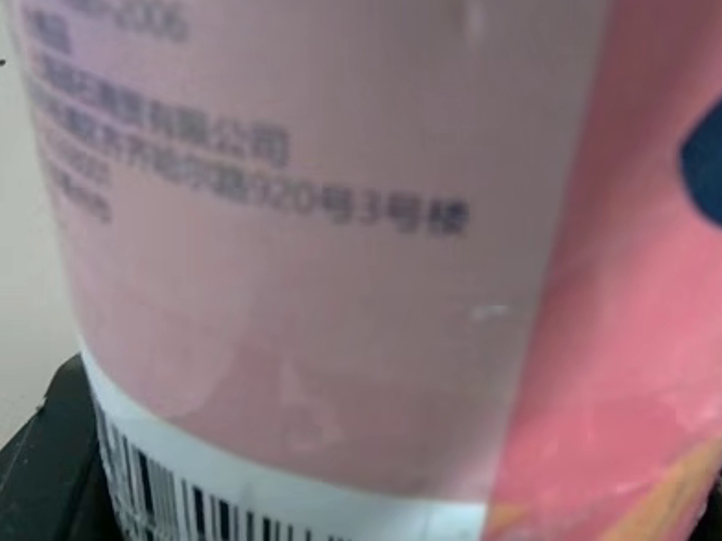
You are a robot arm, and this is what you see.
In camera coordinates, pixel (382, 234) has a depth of 4 cm.
